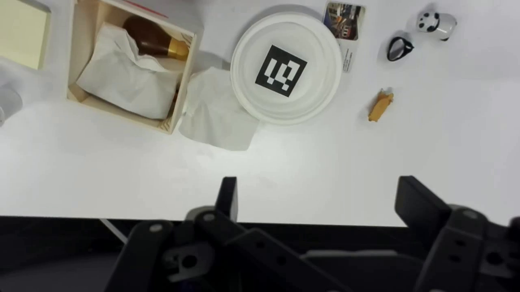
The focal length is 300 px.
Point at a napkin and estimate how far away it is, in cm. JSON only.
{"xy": [219, 113], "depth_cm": 42.8}
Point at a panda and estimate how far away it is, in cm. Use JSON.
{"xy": [443, 27], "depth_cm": 39.3}
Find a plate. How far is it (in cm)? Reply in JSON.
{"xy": [319, 80], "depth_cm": 42.6}
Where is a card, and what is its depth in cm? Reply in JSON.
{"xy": [345, 24], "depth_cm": 39.4}
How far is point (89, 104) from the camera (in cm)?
36.7
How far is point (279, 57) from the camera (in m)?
0.408
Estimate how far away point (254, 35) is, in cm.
39.1
